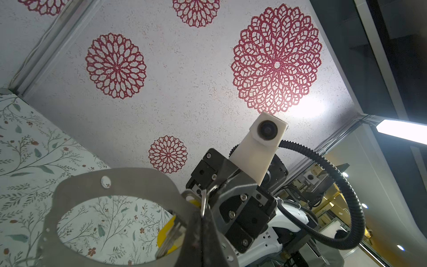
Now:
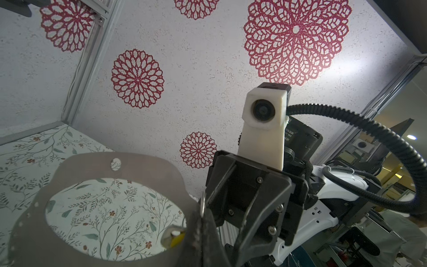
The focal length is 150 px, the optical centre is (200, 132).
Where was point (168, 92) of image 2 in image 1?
[148, 89]
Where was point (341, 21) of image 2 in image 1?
[312, 70]
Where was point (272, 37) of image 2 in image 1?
[256, 65]
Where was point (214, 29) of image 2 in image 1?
[207, 42]
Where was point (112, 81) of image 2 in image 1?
[86, 61]
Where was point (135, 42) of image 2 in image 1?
[121, 27]
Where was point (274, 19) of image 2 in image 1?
[261, 50]
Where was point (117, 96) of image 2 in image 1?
[88, 78]
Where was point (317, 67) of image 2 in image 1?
[288, 102]
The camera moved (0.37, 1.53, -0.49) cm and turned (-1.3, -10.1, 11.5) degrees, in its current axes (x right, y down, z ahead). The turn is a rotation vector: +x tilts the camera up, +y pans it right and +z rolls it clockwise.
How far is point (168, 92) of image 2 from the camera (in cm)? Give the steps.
Same point in image 1: (148, 89)
Lens distortion: small
With the camera's turn undone = (148, 89) rotated by (1.3, 10.1, -11.5) degrees = (168, 96)
Shift in y = 96 - 92 = 4 px, too small to triangulate
Depth ≈ 61.7 cm
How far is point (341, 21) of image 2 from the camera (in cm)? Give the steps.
Same point in image 1: (312, 70)
Lens distortion: small, but non-square pixels can throw off triangulation
Depth ≈ 54.1 cm
